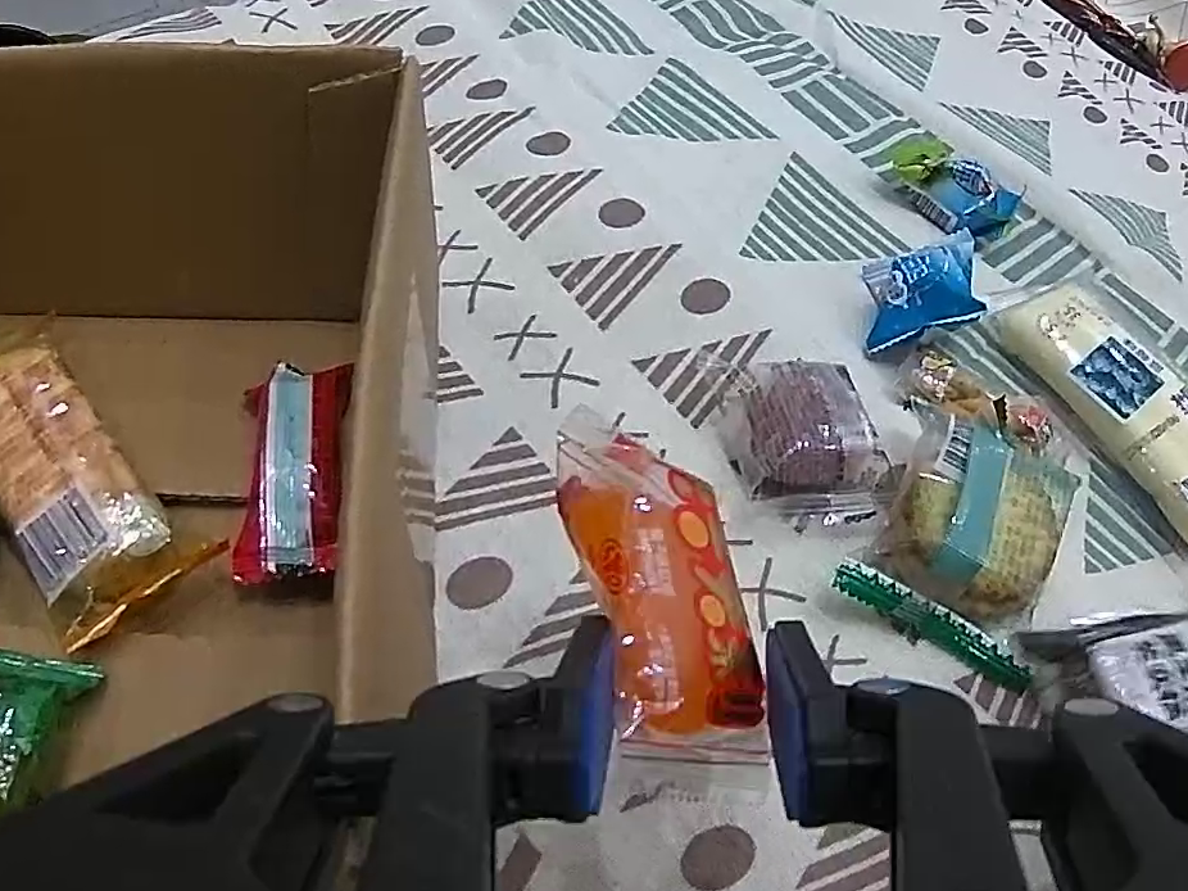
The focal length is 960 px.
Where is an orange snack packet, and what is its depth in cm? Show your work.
Location: (667, 574)
Edge pixels: (596, 591), (729, 556)
Apparent span = √((729 - 596)² + (591 - 556)²) = 138 px
Physical span ≈ 2.3 cm
Depth = focal length × physical span / apparent span = 960 × 2.3 / 138 = 16.0 cm
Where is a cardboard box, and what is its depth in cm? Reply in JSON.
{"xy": [167, 176], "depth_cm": 23.3}
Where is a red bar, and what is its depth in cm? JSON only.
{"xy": [295, 471], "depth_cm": 22.4}
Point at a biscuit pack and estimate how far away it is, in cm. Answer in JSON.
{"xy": [51, 471], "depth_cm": 19.9}
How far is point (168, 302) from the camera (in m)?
0.264
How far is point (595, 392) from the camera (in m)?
0.296
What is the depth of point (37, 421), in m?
0.205
